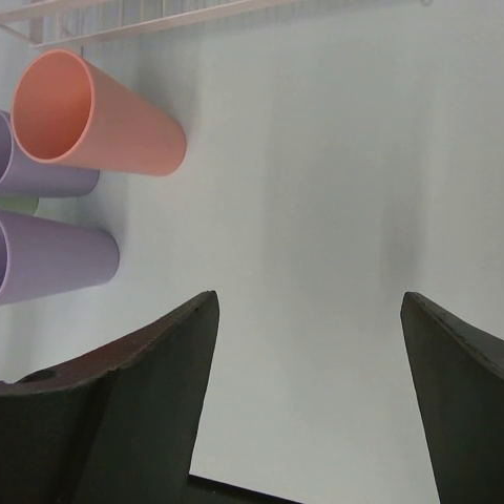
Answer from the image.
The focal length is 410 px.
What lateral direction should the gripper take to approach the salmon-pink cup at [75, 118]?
left
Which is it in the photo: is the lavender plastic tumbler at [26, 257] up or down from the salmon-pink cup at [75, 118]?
down
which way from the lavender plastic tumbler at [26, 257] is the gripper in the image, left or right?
right
